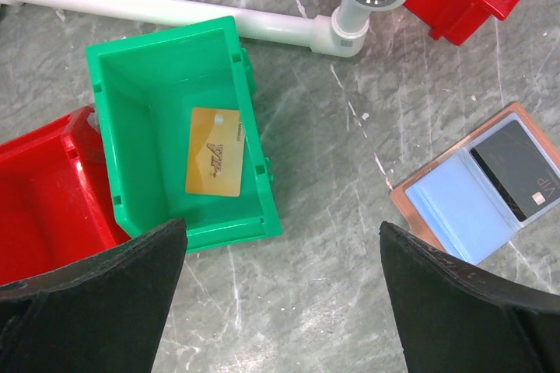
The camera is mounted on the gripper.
[request] Grasp planning: width of the green bin? Use millimetres. Tell me briefly.
[reply] The green bin measures 119 millimetres across.
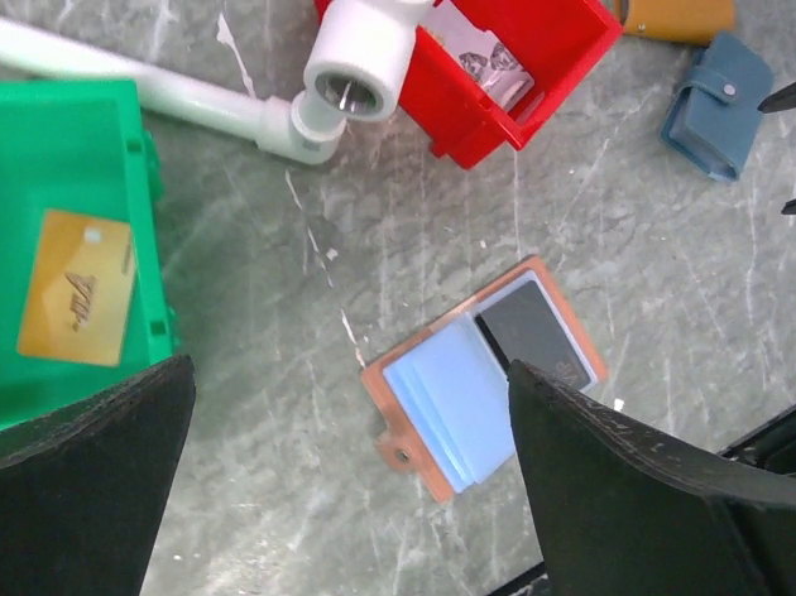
[request] Grasp planning: width of the teal-blue wallet? Use millimetres. Tell me briefly.
[reply] The teal-blue wallet measures 74 millimetres across.
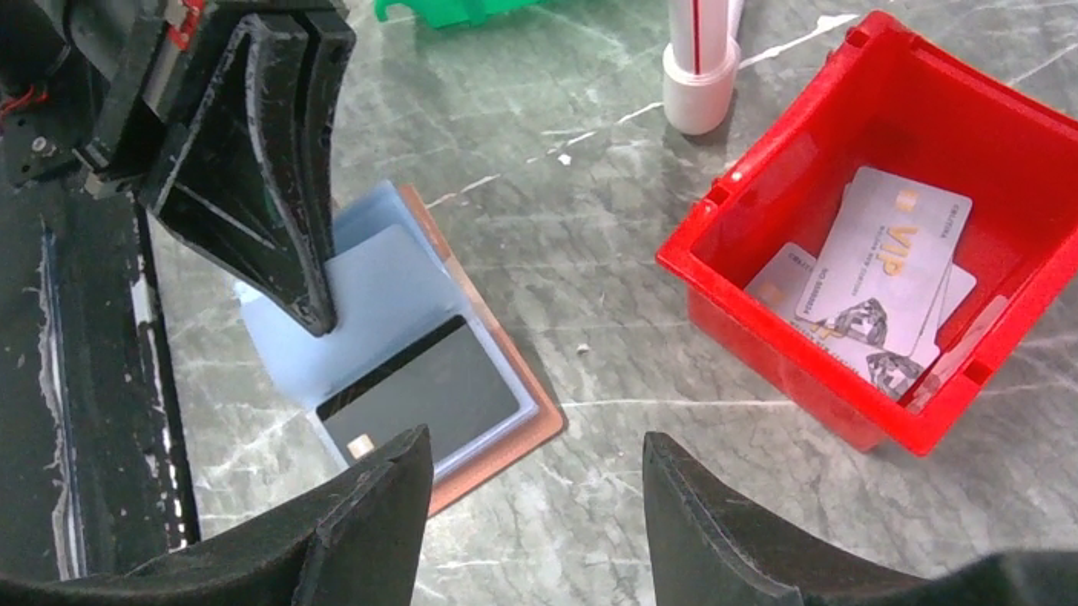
[request] Grasp planning: width of the red bin? Use millimetres. Tell me briefly.
[reply] The red bin measures 118 millimetres across.
